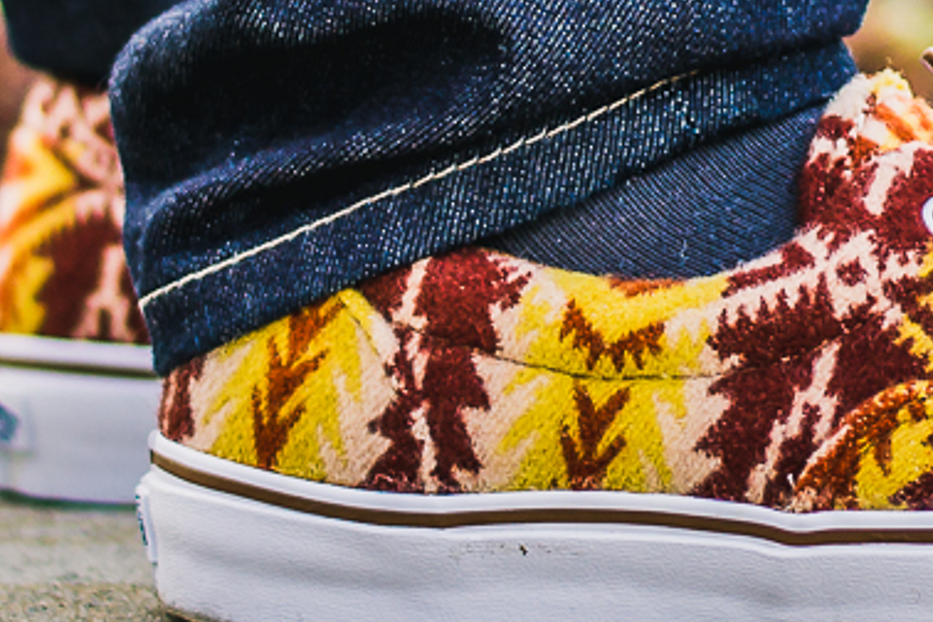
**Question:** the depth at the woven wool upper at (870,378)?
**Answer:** 62.0 cm

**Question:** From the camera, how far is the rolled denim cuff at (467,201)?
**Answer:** 63.4 cm

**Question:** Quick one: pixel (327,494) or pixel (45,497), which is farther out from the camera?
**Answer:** Pixel (45,497)

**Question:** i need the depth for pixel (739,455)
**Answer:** 62.1 cm

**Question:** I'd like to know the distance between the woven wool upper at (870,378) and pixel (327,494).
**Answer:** 10.1 cm

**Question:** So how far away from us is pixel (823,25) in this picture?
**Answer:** 65.0 cm

